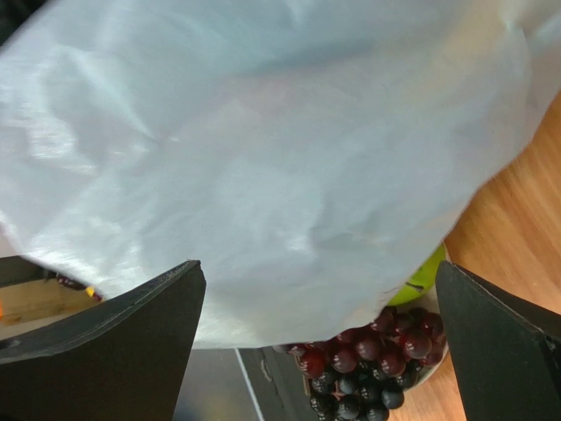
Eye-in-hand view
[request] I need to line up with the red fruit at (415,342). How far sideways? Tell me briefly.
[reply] Best guess: 68 millimetres right.
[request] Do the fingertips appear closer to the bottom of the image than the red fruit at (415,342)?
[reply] No.
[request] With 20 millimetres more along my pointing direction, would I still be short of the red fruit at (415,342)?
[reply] Yes
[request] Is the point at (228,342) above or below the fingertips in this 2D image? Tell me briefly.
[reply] In the 2D image, the point at (228,342) is below the fingertips.
